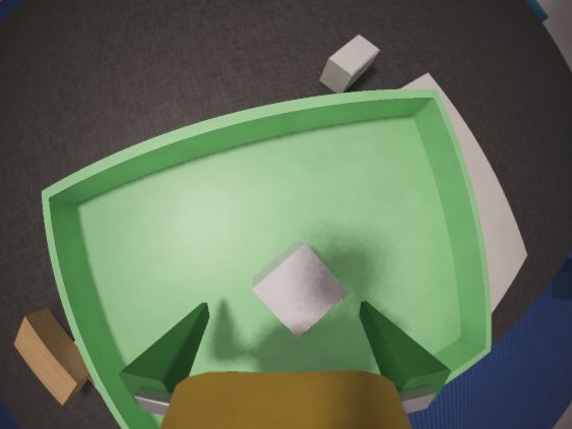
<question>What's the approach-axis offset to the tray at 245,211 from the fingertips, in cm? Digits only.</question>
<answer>5</answer>
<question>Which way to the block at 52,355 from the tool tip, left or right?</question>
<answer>left</answer>
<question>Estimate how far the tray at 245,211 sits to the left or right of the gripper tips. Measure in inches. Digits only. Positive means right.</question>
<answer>-1</answer>
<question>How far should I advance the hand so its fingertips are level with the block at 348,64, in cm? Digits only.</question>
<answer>6</answer>
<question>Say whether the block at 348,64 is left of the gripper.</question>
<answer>nope</answer>
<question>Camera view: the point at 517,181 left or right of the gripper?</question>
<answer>right</answer>
